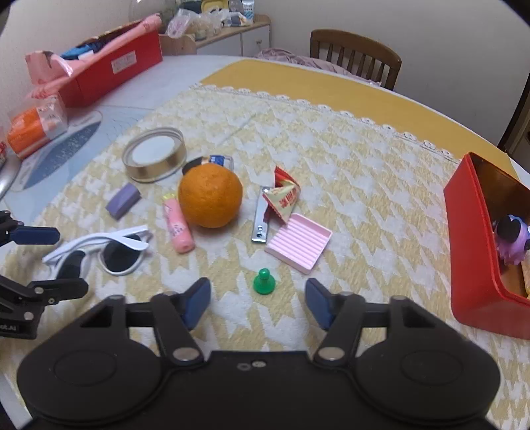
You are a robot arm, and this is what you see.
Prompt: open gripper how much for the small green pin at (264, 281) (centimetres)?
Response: 1.7 cm

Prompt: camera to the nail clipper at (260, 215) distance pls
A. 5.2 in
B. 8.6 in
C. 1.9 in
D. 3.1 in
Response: B

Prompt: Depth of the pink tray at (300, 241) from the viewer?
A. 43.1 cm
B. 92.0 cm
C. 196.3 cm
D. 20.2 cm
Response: D

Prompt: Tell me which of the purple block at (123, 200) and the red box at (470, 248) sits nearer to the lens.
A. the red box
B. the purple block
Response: A

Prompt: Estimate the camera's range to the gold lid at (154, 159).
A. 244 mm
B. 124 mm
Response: A

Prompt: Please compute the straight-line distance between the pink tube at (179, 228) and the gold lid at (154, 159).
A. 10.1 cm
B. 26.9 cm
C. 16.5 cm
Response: A

